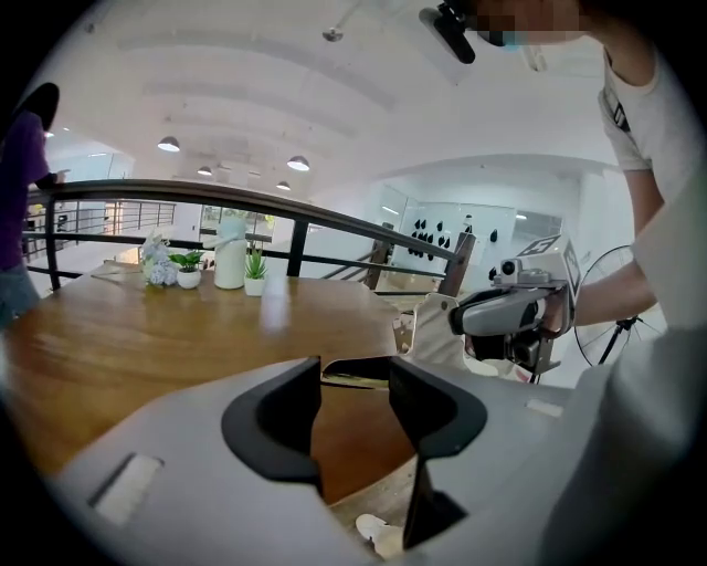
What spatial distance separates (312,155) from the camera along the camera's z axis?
4086mm

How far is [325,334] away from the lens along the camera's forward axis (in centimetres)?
32.0

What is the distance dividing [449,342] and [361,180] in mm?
4088

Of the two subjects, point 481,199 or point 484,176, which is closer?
point 484,176

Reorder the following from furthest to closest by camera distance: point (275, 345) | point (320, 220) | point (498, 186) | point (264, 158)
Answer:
point (264, 158)
point (498, 186)
point (320, 220)
point (275, 345)

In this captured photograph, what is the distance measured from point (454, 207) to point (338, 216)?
3.889 meters

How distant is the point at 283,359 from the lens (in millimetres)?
226

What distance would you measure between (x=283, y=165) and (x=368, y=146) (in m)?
3.140

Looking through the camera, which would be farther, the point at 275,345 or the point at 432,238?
the point at 432,238

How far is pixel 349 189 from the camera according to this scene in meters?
3.827

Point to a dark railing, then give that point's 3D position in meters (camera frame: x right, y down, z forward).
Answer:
(222, 199), at (-0.500, -0.302, 0.482)

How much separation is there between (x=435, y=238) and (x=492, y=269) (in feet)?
5.047

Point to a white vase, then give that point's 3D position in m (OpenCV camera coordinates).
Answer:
(233, 254), at (-0.302, -0.063, 0.350)

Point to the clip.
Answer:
(359, 376)

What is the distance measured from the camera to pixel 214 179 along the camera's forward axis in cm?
389.3

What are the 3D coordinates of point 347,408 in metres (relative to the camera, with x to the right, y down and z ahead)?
(-0.012, 0.160, 0.178)

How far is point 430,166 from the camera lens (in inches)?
77.58

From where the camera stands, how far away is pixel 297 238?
2.307 ft

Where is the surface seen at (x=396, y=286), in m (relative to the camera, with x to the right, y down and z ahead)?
(1.000, 0.162, 4.220)

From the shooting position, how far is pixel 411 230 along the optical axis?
14.572 feet
